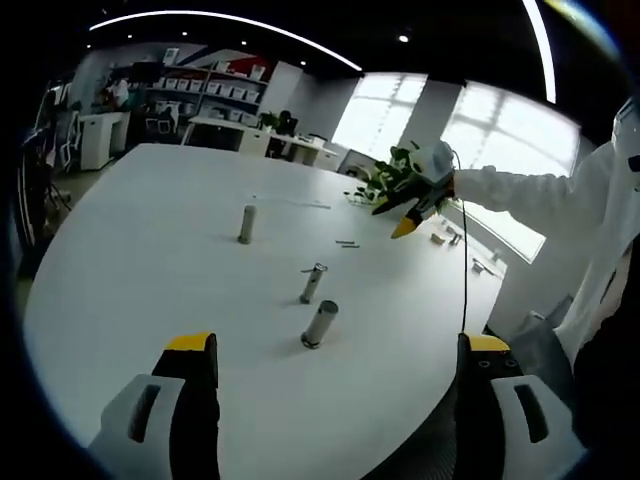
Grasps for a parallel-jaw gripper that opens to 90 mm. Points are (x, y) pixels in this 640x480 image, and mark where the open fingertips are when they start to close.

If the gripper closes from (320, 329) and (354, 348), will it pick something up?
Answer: No

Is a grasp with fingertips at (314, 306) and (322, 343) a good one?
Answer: Yes

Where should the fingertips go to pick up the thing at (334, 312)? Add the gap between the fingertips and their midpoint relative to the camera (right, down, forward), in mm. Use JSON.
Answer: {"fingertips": [[303, 315], [336, 333]], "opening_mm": 41, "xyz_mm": [-15, 88, 219]}

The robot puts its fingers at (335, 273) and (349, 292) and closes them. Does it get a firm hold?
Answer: No

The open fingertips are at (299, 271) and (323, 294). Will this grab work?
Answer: Yes

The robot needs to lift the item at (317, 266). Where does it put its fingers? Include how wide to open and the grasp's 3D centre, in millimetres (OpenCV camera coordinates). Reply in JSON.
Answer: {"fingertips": [[300, 280], [324, 284]], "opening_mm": 35, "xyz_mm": [-28, 52, 279]}

